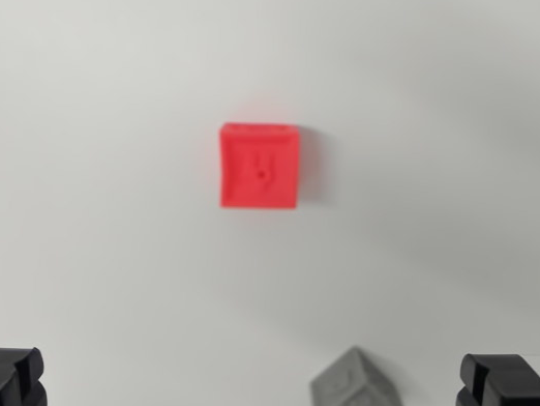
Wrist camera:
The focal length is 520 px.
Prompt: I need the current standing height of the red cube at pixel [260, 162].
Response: It's 5.4 cm tall.

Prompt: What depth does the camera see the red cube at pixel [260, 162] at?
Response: 35.9 cm or so.

